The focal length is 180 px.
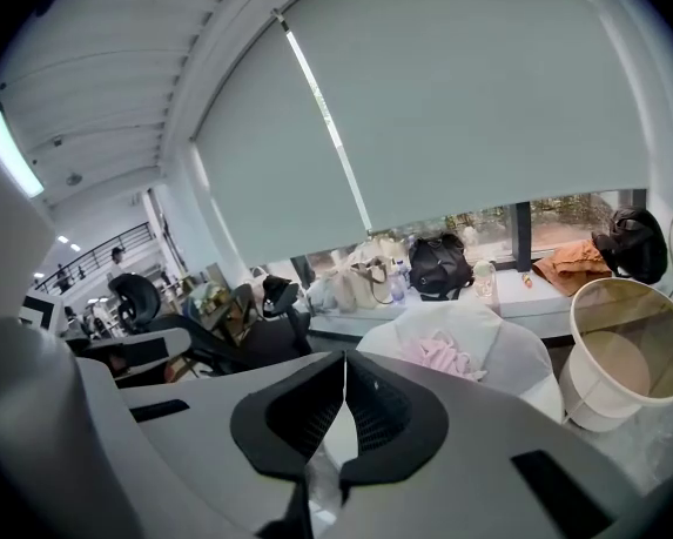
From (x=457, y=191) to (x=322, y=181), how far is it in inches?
30.06

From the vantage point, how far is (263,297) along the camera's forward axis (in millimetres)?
1662

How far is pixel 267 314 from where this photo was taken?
1.74 m

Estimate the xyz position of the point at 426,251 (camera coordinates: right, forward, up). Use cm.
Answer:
(52.3, 95.2, 10.2)

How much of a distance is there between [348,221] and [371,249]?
491 millimetres

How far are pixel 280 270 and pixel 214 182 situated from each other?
1287 millimetres

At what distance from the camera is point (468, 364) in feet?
1.75

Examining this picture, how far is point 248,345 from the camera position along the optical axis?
103.0cm

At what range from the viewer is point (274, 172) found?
1195 millimetres

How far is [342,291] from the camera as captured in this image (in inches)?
40.97

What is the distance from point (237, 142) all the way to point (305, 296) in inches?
57.10

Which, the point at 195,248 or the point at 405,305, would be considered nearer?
the point at 405,305

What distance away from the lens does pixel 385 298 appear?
3.304 feet

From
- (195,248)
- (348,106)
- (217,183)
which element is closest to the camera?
(348,106)

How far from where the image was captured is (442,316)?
0.71m

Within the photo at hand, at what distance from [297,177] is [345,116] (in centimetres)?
49.8

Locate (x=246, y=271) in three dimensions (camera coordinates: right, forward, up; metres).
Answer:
(-1.158, 2.154, -0.032)

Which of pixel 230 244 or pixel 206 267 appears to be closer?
pixel 230 244

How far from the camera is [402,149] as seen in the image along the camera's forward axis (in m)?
0.73

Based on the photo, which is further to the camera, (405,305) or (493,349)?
(405,305)

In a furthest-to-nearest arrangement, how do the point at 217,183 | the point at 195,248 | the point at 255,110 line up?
the point at 195,248, the point at 217,183, the point at 255,110

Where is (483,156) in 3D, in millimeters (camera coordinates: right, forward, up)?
(640, 555, 500)

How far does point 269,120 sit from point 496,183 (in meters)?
1.44
